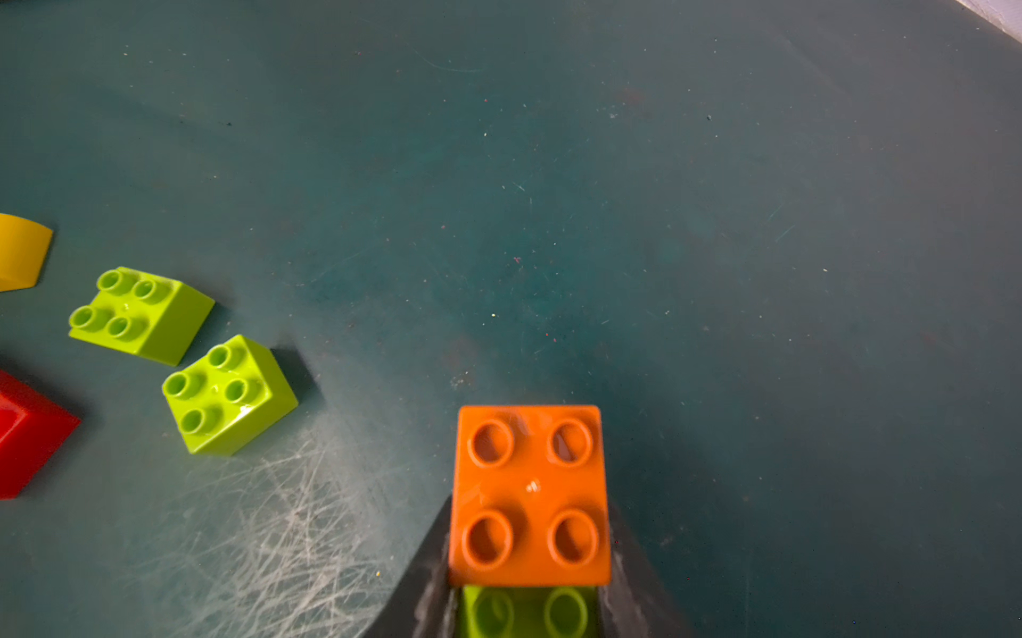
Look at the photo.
What's the grasp width for the orange-brown studded square brick at (x=530, y=528) in centimeters?

The real-world width of the orange-brown studded square brick at (x=530, y=528) is close to 2.9 cm.

Tell me how far it is between the orange-brown studded square brick at (x=530, y=528) and the lime green brick at (x=229, y=395). Measure in centimeters.

The Euclidean distance from the orange-brown studded square brick at (x=530, y=528) to the lime green brick at (x=229, y=395) measures 13.6 cm.

Along the viewing direction, how far away is the lime green brick at (x=229, y=395) in centimeters?

Seen from the camera, the lime green brick at (x=229, y=395) lies at a depth of 13.9 cm.

